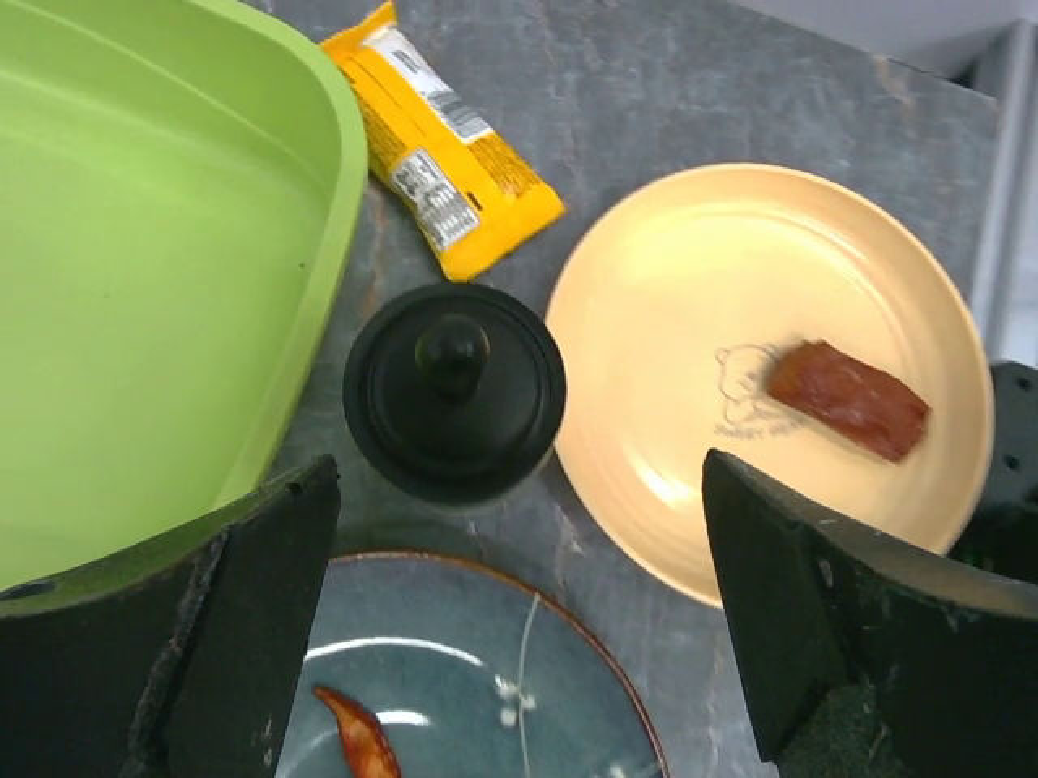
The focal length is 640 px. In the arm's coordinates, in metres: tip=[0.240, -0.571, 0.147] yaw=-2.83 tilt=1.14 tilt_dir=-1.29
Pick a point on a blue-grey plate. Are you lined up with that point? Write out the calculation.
Blue-grey plate: pixel (484, 681)
Where the gripper would land if it went straight down: (513, 489)
Error right in the image ≈ -0.007 m
Error up in the image ≈ -0.064 m
Image right, in the arm's axes = (cos(yaw), sin(yaw)) = (cos(-2.83), sin(-2.83)) = (-0.952, -0.307)
Image up, in the arm's axes = (-sin(yaw), cos(yaw)) = (0.307, -0.952)
Move = error right · image right + error up · image up = -0.007 · (-0.952, -0.307) + (-0.064) · (0.307, -0.952) = (-0.013, 0.063) m
Target = tip + move = (0.240, -0.571) + (-0.013, 0.063) = (0.227, -0.508) m
Length of the move = √((-0.013)² + 0.063²) = 0.064 m
Lined up (within 0.02 m)? 0.064 ≥ 0.02, so no
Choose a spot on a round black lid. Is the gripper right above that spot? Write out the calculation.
Round black lid: pixel (456, 376)
Where the gripper would land if it went straight down: (513, 489)
Error right in the image ≈ -0.015 m
Error up in the image ≈ 0.022 m
Image right, in the arm's axes = (cos(yaw), sin(yaw)) = (cos(-2.83), sin(-2.83)) = (-0.952, -0.307)
Image up, in the arm's axes = (-sin(yaw), cos(yaw)) = (0.307, -0.952)
Move = error right · image right + error up · image up = -0.015 · (-0.952, -0.307) + 0.022 · (0.307, -0.952) = (0.021, -0.016) m
Target = tip + move = (0.240, -0.571) + (0.021, -0.016) = (0.261, -0.587) m
Length of the move = √(0.021² + (-0.016)²) = 0.026 m
Lined up (within 0.02 m)? 0.026 ≥ 0.02, so no
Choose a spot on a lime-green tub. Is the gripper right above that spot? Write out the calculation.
Lime-green tub: pixel (185, 161)
Where the gripper would land if it went straight down: (513, 489)
Error right in the image ≈ -0.147 m
Error up in the image ≈ 0.160 m
Image right, in the arm's axes = (cos(yaw), sin(yaw)) = (cos(-2.83), sin(-2.83)) = (-0.952, -0.307)
Image up, in the arm's axes = (-sin(yaw), cos(yaw)) = (0.307, -0.952)
Move = error right · image right + error up · image up = -0.147 · (-0.952, -0.307) + 0.160 · (0.307, -0.952) = (0.189, -0.107) m
Target = tip + move = (0.240, -0.571) + (0.189, -0.107) = (0.429, -0.678) m
Length of the move = √(0.189² + (-0.107)²) = 0.217 m
Lined up (within 0.02 m)? 0.217 ≥ 0.02, so no
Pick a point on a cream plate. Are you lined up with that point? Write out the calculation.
Cream plate: pixel (722, 266)
Where the gripper would land if it went straight down: (513, 489)
Error right in the image ≈ 0.104 m
Error up in the image ≈ 0.117 m
Image right, in the arm's axes = (cos(yaw), sin(yaw)) = (cos(-2.83), sin(-2.83)) = (-0.952, -0.307)
Image up, in the arm's axes = (-sin(yaw), cos(yaw)) = (0.307, -0.952)
Move = error right · image right + error up · image up = 0.104 · (-0.952, -0.307) + 0.117 · (0.307, -0.952) = (-0.063, -0.143) m
Target = tip + move = (0.240, -0.571) + (-0.063, -0.143) = (0.177, -0.714) m
Length of the move = √((-0.063)² + (-0.143)²) = 0.156 m
Lined up (within 0.02 m)? 0.156 ≥ 0.02, so no
